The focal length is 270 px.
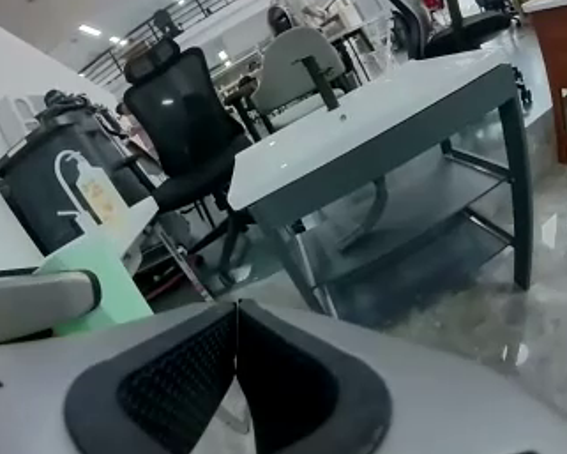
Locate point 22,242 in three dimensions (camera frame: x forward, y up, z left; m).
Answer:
(0.898, -0.139, 1.176)

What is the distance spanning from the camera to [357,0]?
14.919 ft

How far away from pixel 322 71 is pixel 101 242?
2.472ft

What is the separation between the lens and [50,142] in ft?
2.902

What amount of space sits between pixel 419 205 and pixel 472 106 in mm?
349

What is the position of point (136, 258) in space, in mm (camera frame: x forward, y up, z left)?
(843, -126, 495)

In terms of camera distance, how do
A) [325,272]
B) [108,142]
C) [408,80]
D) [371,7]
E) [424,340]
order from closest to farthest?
1. [408,80]
2. [325,272]
3. [424,340]
4. [108,142]
5. [371,7]

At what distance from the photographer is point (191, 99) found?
1200mm

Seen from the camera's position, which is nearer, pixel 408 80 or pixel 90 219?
pixel 408 80

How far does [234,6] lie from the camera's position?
4314 millimetres

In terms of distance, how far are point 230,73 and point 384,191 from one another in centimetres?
542.9

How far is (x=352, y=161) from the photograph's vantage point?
500 mm

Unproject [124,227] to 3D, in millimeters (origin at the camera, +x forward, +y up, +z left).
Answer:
(742, -16, 486)

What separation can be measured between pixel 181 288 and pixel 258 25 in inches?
224.11

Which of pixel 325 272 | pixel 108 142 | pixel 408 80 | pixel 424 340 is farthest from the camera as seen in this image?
pixel 108 142

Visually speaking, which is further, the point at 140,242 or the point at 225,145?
the point at 225,145

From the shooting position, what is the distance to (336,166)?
0.501 meters

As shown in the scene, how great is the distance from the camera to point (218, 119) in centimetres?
123.6

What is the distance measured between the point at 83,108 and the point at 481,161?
1.772m

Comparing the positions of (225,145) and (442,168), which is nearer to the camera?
(442,168)

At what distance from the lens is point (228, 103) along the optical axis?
3.266 ft

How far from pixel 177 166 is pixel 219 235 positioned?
42.7 cm

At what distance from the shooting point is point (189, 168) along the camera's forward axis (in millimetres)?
1285
